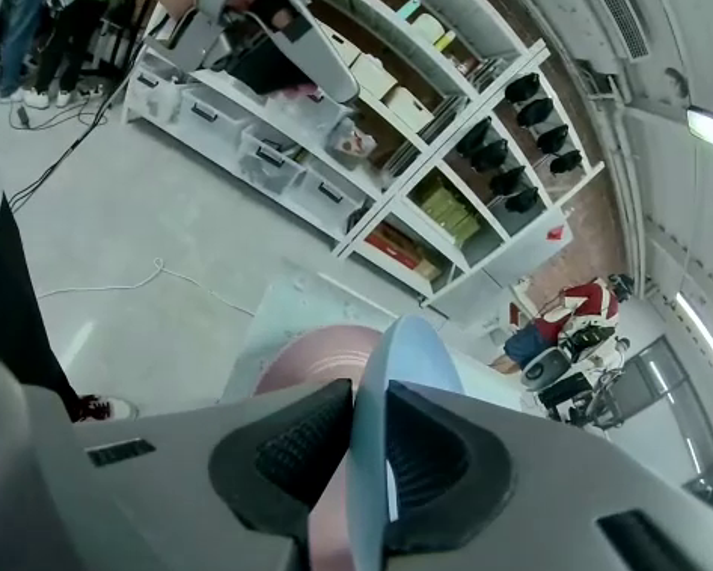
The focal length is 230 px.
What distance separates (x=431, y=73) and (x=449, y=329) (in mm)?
2313

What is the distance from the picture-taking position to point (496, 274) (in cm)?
191.2

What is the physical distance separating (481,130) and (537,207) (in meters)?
0.903

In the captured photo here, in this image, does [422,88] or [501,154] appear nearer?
[501,154]

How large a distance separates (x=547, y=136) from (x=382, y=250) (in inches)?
58.30

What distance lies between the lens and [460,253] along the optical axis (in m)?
1.932

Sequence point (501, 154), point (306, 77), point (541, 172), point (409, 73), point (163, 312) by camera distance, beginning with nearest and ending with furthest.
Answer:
point (306, 77), point (163, 312), point (501, 154), point (409, 73), point (541, 172)

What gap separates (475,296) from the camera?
2.132 meters

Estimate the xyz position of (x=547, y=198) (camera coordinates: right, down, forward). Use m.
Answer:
(1.415, -0.628, 1.299)

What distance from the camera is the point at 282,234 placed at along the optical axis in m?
1.535

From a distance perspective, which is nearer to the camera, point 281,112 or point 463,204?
point 281,112

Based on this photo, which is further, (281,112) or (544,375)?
(544,375)

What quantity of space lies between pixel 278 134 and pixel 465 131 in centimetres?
122.1

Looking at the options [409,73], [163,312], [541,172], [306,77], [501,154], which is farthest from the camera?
[541,172]

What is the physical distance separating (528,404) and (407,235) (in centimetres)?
294.7

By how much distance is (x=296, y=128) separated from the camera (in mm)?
1151

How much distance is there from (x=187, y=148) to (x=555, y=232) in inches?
119.62

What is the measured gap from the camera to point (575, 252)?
2.355 meters

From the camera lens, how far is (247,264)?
4.121ft

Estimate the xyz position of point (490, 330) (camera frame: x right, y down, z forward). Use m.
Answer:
(1.694, 0.597, 2.623)

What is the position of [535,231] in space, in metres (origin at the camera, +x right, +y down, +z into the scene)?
(1.487, -0.431, 1.551)

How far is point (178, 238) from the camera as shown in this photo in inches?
40.86

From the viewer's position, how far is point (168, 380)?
77.2 centimetres
